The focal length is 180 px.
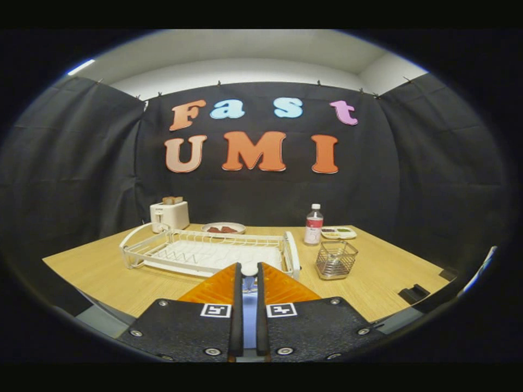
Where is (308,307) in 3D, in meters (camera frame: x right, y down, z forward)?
(0.023, 0.059, 0.066)

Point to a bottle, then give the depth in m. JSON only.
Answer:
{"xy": [313, 224], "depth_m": 0.592}

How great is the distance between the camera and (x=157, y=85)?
94.8 centimetres

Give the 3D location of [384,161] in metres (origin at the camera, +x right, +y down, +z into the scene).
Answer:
(0.757, -0.251, 0.879)

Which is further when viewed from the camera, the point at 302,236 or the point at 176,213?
the point at 302,236

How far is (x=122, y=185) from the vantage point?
0.82 metres

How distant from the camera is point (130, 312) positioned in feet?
0.57

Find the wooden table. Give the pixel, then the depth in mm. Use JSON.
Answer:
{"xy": [108, 272], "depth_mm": 289}

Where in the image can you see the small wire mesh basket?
[336,260]

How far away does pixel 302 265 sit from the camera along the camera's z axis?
46.4 centimetres

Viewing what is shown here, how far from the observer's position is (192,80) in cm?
96.2

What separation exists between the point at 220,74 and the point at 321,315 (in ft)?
4.68

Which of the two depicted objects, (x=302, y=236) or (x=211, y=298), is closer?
(x=211, y=298)

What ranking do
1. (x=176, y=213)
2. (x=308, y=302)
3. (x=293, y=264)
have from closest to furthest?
1. (x=308, y=302)
2. (x=293, y=264)
3. (x=176, y=213)

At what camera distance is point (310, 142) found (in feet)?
2.95

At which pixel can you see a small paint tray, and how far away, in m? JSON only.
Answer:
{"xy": [337, 233], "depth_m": 0.725}

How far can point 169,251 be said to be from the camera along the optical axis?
0.47 meters

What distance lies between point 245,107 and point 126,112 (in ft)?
2.56

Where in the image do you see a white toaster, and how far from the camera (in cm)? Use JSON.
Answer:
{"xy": [169, 213], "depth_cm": 63.6}

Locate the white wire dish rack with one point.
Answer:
(206, 251)

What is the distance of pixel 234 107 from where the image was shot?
0.90 meters

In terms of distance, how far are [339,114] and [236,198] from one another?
82.7 centimetres

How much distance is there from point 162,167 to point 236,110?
57.3 cm
